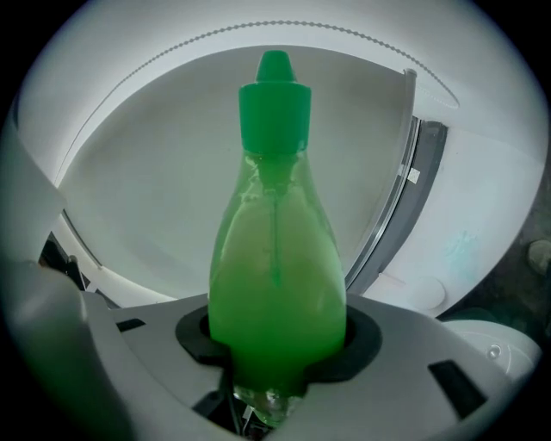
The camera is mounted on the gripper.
How far is pixel (205, 311) from me, looking through this camera (cm)?
5.9 cm
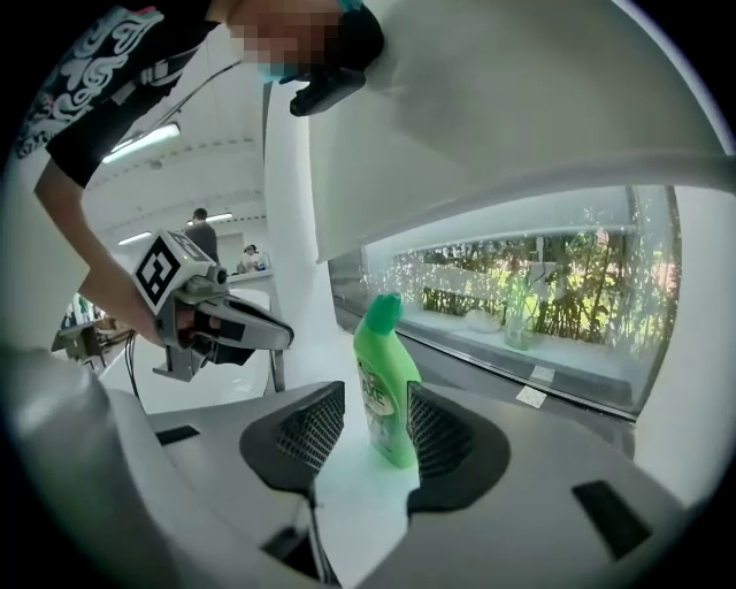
How far is pixel (354, 368) from me, looking through this camera (cm)?
48.1 cm
